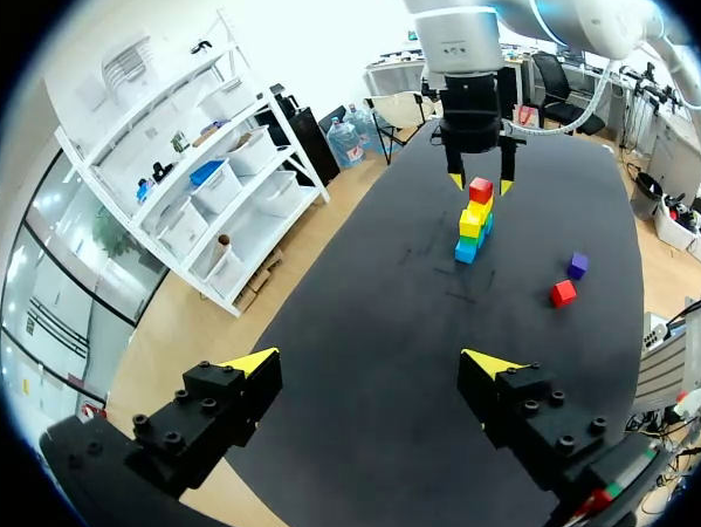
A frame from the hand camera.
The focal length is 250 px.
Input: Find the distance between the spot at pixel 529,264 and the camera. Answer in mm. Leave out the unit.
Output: 344
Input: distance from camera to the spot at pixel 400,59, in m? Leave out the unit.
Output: 1.838
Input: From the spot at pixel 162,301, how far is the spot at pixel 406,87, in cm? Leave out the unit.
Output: 386.1
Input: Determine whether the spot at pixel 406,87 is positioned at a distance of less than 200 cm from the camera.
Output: Nope
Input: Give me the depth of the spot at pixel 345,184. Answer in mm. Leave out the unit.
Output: 2000
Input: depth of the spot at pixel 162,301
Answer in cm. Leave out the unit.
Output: 212.9
